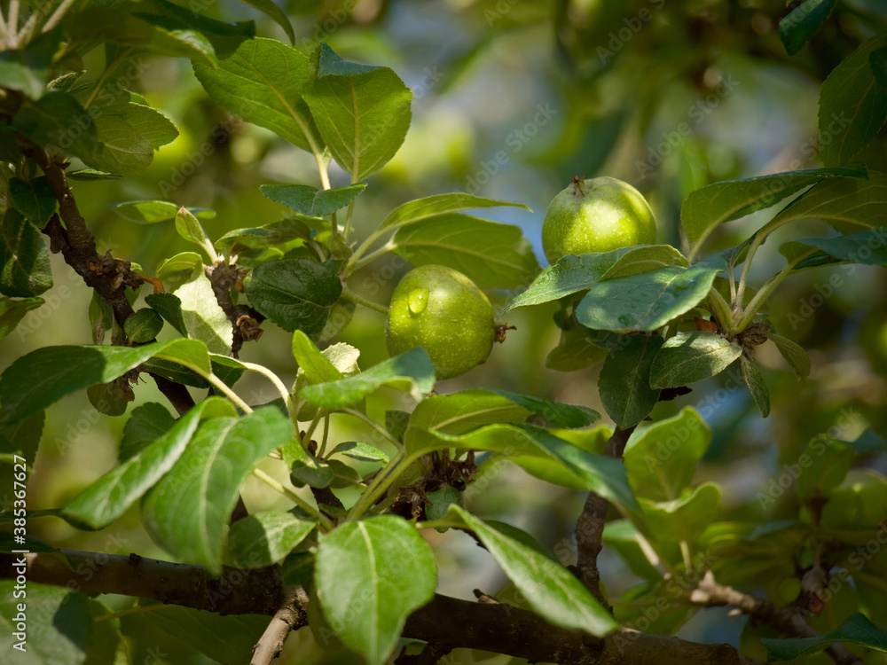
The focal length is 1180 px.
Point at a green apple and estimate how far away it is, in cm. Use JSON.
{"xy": [596, 219], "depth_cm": 39.6}
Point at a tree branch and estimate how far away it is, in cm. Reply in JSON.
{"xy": [94, 264], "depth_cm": 38.1}
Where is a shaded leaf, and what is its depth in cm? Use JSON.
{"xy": [139, 470], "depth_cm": 30.4}
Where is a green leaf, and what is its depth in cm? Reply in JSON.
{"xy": [531, 446], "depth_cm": 32.7}
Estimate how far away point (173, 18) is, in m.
0.335
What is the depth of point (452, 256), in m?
0.452
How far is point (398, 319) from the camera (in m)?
0.394
